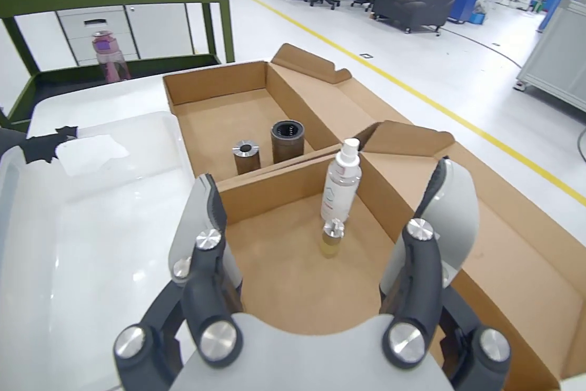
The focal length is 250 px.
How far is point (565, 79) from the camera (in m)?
2.182
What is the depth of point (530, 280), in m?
0.292
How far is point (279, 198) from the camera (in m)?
0.356
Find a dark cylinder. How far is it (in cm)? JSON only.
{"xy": [287, 133], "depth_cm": 40.4}
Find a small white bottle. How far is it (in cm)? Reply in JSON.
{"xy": [343, 177], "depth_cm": 28.8}
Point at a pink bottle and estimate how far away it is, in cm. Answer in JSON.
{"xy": [109, 56], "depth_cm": 73.6}
